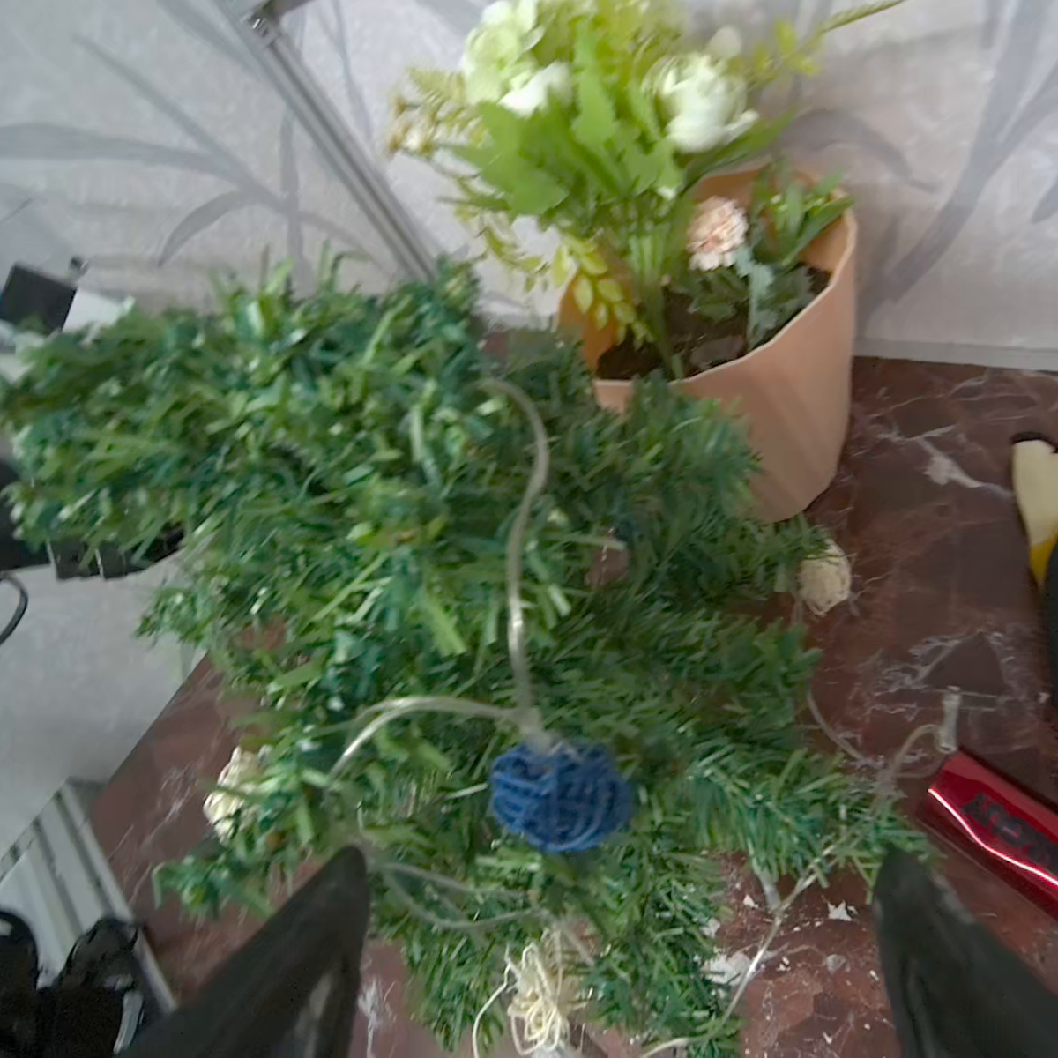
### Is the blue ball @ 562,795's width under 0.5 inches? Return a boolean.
false

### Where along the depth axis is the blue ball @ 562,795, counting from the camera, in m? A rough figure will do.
0.12 metres

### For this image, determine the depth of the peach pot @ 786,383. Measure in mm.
348 millimetres

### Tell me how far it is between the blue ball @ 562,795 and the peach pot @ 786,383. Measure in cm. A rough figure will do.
28 centimetres

